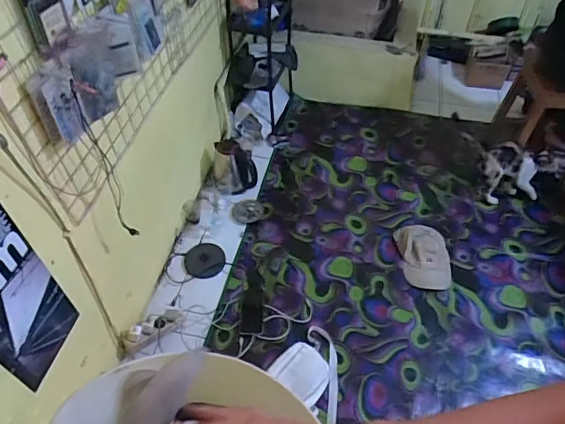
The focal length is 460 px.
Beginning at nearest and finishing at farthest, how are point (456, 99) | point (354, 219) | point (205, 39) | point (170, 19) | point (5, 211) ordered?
point (5, 211), point (170, 19), point (205, 39), point (354, 219), point (456, 99)

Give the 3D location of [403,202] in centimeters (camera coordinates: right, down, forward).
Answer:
(50.3, -3.8, 190.8)

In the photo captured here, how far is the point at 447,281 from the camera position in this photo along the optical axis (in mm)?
1620

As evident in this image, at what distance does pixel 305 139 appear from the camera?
205.8cm

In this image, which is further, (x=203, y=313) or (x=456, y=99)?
(x=456, y=99)

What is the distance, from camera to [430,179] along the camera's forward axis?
1997mm

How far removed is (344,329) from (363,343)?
0.244 feet

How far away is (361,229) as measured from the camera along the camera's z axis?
5.851 ft

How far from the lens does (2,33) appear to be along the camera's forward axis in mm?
752

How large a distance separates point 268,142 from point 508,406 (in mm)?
1754

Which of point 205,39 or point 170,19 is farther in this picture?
point 205,39

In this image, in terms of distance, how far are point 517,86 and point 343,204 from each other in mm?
1120

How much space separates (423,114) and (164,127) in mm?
1358

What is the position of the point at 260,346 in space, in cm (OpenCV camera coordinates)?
(-6.8, 42.5, 144.6)

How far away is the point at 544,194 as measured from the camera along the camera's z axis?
1.938 metres

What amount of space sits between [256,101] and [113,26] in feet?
3.318

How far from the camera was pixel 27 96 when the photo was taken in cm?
83.3

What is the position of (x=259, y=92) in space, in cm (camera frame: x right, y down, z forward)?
(-9.4, -49.1, 188.3)

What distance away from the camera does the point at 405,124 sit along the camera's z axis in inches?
88.62

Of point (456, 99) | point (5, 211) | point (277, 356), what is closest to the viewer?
point (5, 211)

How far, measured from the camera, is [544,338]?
1.533 m

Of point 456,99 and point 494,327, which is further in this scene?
point 456,99

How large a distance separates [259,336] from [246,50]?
1053mm
